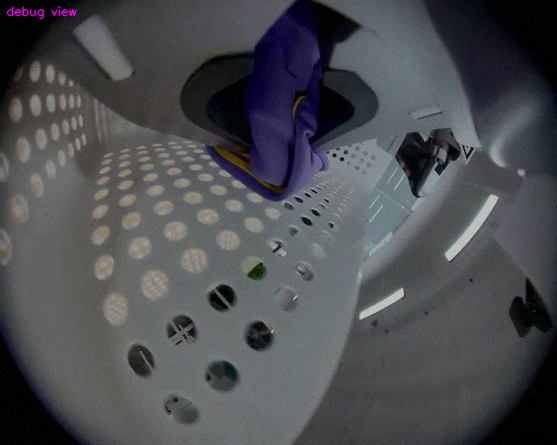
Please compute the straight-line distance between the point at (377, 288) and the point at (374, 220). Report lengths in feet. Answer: 6.6 ft or so.
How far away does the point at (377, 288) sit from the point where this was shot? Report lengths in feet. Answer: Roughly 9.6 ft.
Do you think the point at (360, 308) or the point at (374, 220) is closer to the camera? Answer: The point at (374, 220) is the nearer one.
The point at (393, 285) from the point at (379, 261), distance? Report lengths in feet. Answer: That's roughly 2.6 ft.
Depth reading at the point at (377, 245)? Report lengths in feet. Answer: The point at (377, 245) sits about 9.0 ft away.
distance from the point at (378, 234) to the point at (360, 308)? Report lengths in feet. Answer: The distance is about 7.6 ft.
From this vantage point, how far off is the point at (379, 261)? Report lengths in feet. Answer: It's about 9.2 ft away.
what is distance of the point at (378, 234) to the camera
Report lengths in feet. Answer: Maybe 8.8 ft.
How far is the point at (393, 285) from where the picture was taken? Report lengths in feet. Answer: That's 8.4 ft.
